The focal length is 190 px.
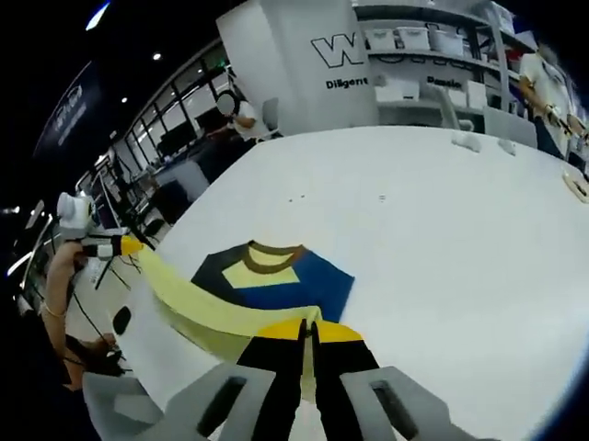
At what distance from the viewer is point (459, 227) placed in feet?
0.963

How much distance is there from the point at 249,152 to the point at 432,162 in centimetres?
88.6

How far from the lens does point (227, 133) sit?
201.3 cm

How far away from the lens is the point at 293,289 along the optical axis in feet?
1.005

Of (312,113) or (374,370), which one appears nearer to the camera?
(374,370)

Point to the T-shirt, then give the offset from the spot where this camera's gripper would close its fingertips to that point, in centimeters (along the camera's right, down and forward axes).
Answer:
(276, 280), offset (-6.1, 3.4, 20.1)

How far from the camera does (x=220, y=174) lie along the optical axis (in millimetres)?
2090

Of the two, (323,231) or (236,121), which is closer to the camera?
(323,231)

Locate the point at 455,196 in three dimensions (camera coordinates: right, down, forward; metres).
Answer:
(0.352, -0.080, 0.352)

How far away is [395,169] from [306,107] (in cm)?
227.3

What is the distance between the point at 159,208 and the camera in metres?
2.185

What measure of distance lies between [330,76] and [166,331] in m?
2.693

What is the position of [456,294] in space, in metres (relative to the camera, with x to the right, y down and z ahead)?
(0.228, 0.098, 0.216)

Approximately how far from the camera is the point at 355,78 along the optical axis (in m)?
1.774

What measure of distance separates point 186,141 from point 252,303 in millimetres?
2863

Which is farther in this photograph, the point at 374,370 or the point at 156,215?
the point at 156,215

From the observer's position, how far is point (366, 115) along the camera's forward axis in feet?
6.838

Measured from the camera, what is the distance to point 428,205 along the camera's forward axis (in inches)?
14.11
